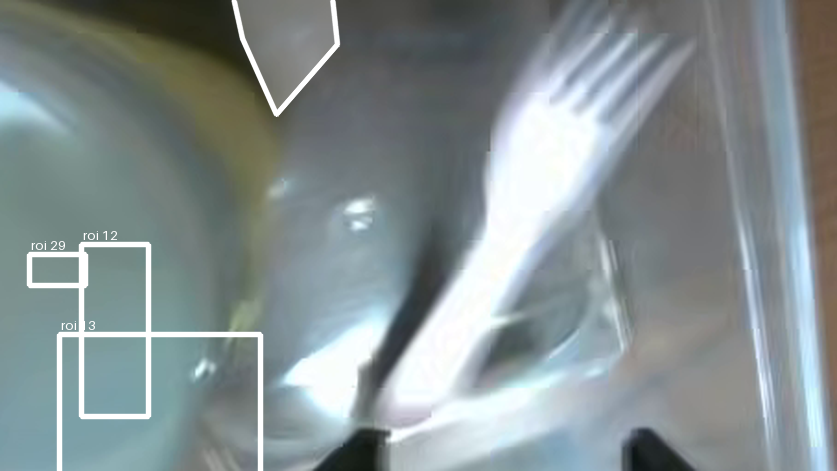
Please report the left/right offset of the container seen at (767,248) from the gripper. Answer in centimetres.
Right: 10.6 cm.

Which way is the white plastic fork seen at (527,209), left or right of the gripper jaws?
Right.

